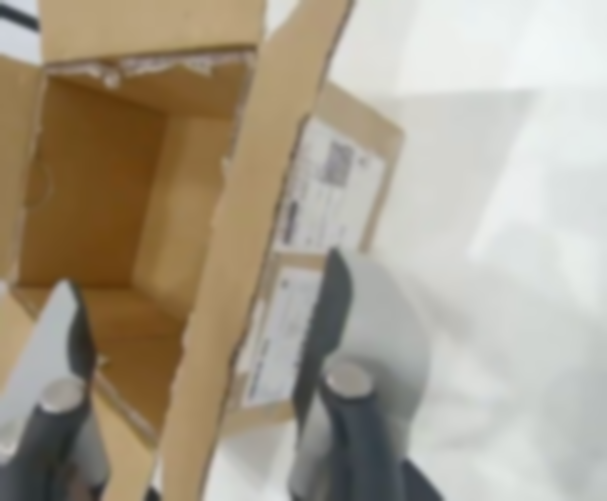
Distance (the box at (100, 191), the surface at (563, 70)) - 44.2 cm
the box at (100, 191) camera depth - 49.3 cm
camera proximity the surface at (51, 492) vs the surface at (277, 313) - the surface at (51, 492)
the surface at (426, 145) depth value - 33.4 cm
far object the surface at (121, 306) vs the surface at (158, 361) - the surface at (121, 306)
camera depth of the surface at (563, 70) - 28.8 cm
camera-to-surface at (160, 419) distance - 28.8 cm
